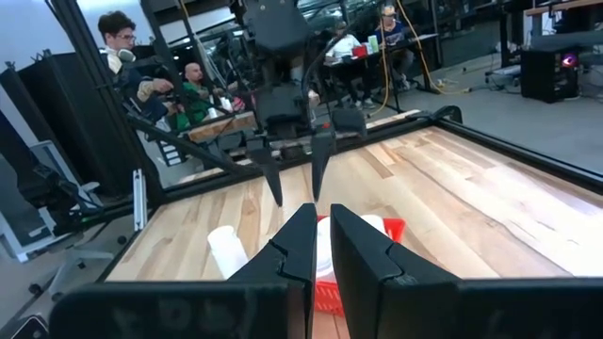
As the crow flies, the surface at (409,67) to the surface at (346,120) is 5.03 meters.
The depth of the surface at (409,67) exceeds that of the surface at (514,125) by 2.01 meters.
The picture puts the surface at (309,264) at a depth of 0.07 meters.
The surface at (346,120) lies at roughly 0.37 meters from the camera.
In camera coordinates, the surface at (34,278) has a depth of 2.37 meters.
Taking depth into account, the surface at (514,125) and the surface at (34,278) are 4.29 meters apart.
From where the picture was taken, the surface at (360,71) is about 4.67 meters away.
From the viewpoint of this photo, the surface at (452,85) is 4.75 meters away.
